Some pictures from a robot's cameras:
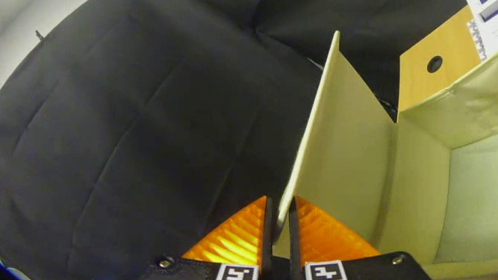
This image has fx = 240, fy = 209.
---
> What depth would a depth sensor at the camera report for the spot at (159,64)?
About 30.5 inches.
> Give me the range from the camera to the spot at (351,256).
About 3.2 inches.
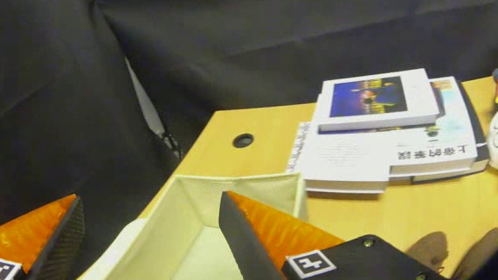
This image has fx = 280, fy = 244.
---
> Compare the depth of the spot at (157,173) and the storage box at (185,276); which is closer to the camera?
The storage box at (185,276).
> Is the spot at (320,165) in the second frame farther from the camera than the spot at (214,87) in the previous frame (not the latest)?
Nope.
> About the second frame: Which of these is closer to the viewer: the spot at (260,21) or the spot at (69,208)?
The spot at (69,208).
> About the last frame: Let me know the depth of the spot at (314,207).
About 19.0 inches.
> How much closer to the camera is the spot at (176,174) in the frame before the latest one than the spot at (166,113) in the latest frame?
13.6 inches.
